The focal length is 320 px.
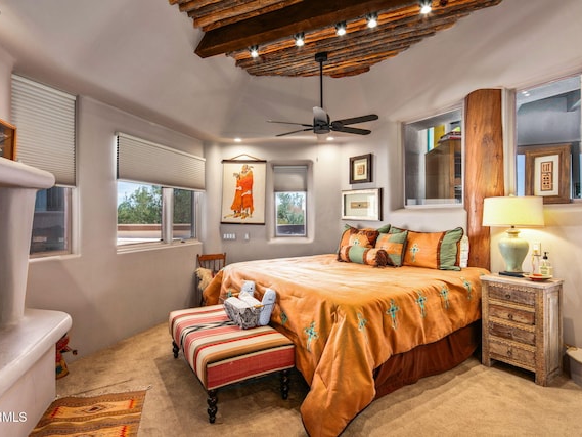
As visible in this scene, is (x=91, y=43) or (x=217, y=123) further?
(x=217, y=123)

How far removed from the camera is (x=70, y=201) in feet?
9.67

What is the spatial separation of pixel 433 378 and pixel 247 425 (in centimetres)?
153

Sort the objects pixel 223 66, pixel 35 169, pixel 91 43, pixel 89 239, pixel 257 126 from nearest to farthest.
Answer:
pixel 35 169
pixel 91 43
pixel 89 239
pixel 223 66
pixel 257 126

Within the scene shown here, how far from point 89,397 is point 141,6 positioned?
9.75 feet

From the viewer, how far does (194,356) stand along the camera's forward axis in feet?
6.97

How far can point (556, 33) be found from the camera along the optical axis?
2.71 meters

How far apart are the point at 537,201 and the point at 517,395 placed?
1.51 m

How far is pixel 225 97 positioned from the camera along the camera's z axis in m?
4.10

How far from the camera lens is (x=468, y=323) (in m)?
2.83

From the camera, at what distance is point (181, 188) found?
424cm

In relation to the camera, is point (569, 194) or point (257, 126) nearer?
point (569, 194)

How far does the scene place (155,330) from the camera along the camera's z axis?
364 cm

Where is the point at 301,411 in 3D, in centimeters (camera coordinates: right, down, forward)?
(6, 116, 191)

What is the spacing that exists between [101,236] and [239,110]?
2412 mm

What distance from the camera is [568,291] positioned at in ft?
9.06

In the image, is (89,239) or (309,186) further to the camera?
(309,186)

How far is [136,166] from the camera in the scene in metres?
3.52

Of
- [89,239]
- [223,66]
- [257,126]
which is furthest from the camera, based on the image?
[257,126]

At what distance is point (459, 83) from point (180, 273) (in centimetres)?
399

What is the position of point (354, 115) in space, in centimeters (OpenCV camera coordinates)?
(88, -144, 447)

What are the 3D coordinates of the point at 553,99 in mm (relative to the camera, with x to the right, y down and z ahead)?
(2421, -1095, 3024)

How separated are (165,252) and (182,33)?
244 centimetres
